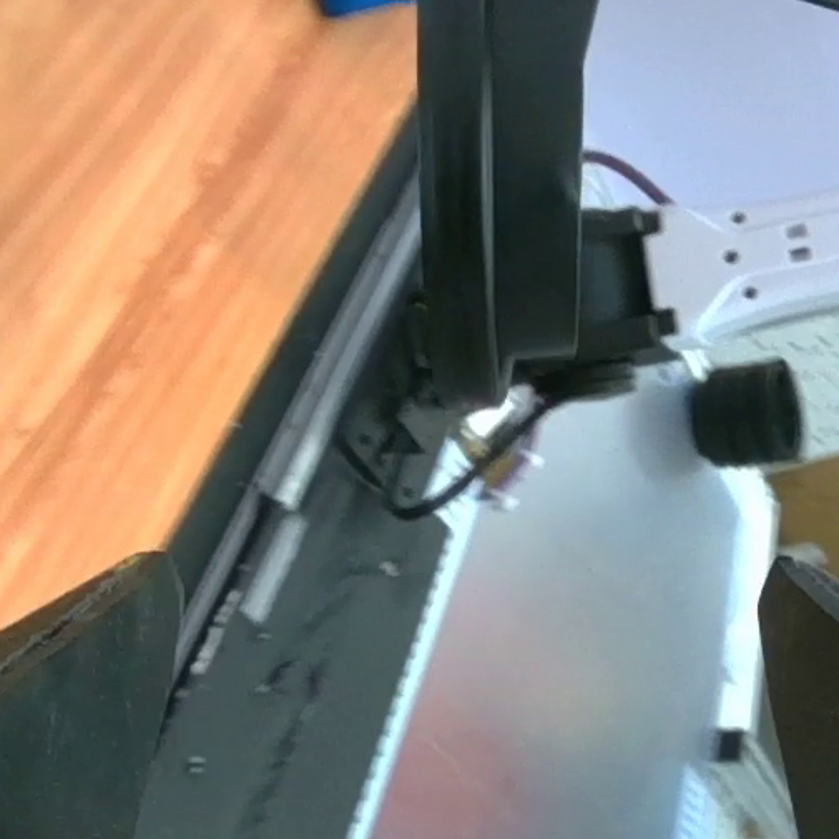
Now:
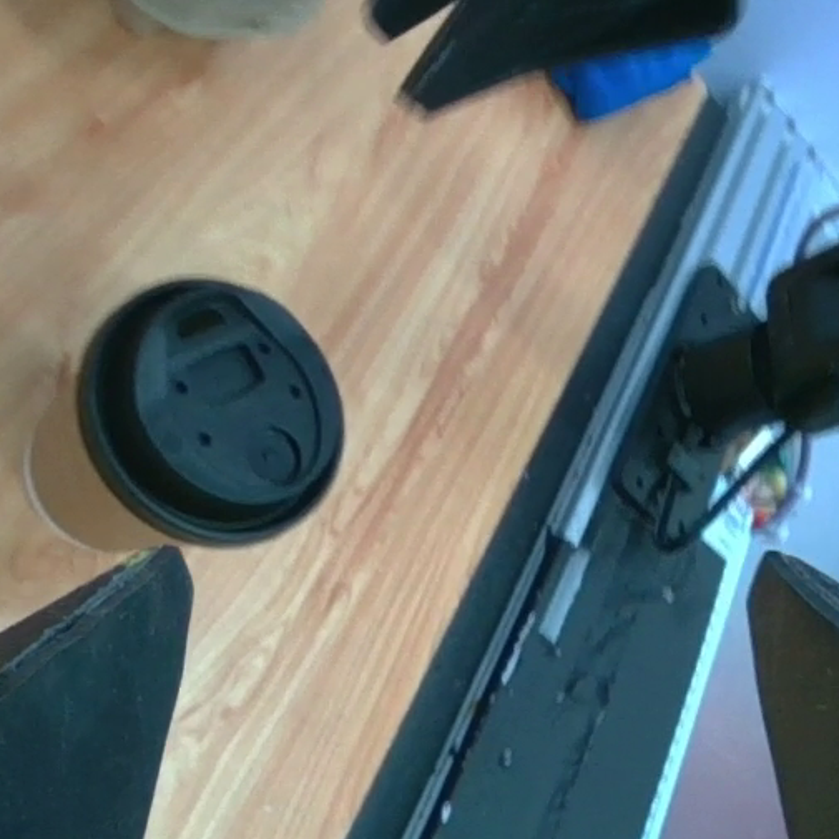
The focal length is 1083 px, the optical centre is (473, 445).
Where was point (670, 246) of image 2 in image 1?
[409, 178]
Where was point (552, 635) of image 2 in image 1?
[257, 615]
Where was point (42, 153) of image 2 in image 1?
out of view
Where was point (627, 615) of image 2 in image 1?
[342, 592]
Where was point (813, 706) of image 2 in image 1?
on the gripper
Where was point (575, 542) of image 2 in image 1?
[290, 505]
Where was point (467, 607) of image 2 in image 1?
hidden
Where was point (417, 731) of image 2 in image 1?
hidden
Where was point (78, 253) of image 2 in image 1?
out of view
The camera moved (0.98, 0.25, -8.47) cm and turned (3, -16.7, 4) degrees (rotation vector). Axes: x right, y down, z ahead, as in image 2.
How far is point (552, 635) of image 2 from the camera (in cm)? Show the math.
Same point in image 1: (257, 615)
Lens distortion: small
Corrected for the turn = (257, 615) rotated by (-3, 16.7, -4) degrees = (589, 675)
Shift in y = 675 − 635 = 40 px
Pixels from centre = 675 − 445 = 230 px
Depth = (focal length × move down − pixels from centre × move ahead) / shift = (1083 × 0.25 − 230 × (-8.47)) / 40 = (270.75 − (-1948.1)) / 40 = 2218.85 / 40 = 55.5 cm
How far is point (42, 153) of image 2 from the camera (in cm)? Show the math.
Same point in image 1: out of view, so can't triangulate
Depth ≈ 42.9 cm
